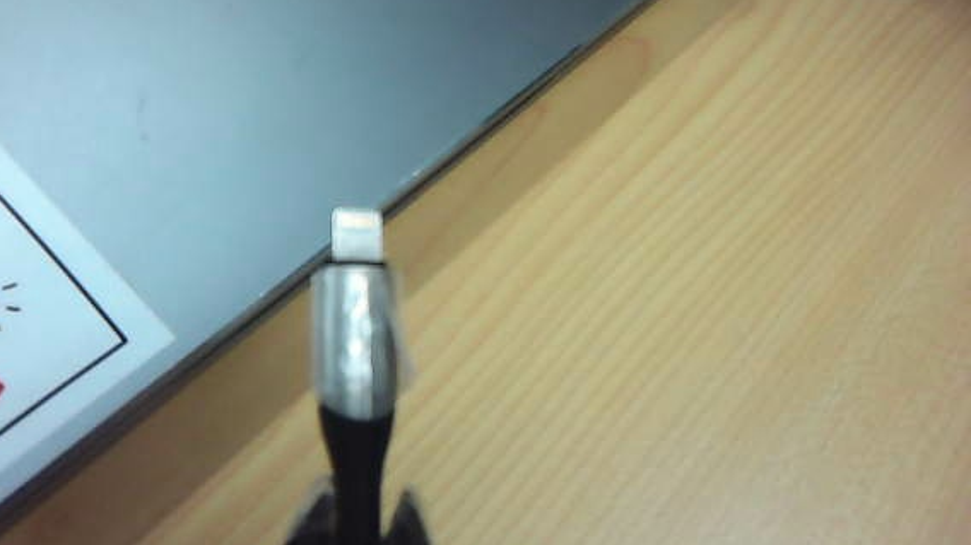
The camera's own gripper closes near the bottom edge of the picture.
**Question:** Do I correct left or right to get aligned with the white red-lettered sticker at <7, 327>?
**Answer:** Left

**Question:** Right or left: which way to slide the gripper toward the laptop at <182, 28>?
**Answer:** Left

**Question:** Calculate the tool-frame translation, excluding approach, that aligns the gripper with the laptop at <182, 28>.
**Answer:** 6.0 centimeters to the left; 2.2 centimeters up

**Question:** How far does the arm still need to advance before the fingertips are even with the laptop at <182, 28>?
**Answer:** 13.8 centimeters

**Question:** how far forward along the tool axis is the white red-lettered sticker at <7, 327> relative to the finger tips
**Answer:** 6.1 centimeters

